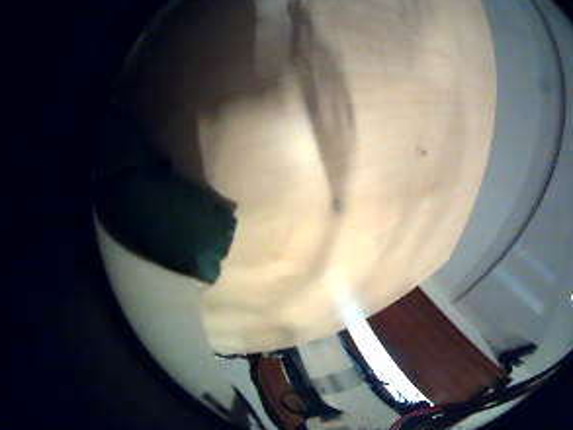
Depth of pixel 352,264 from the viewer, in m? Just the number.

0.101

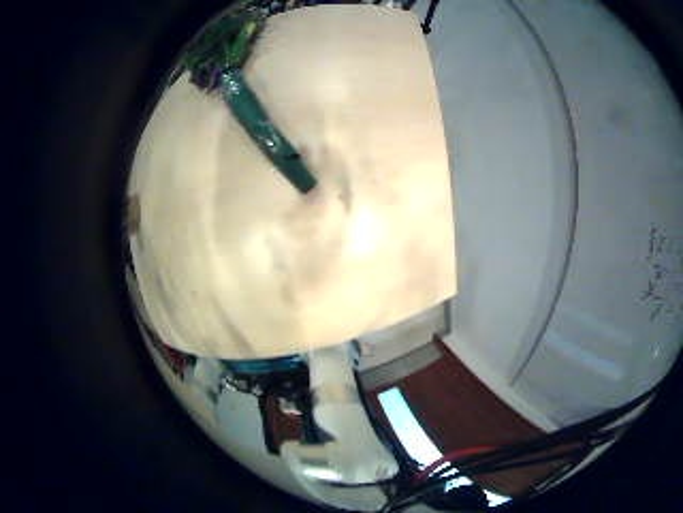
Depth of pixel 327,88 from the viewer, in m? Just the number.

0.189

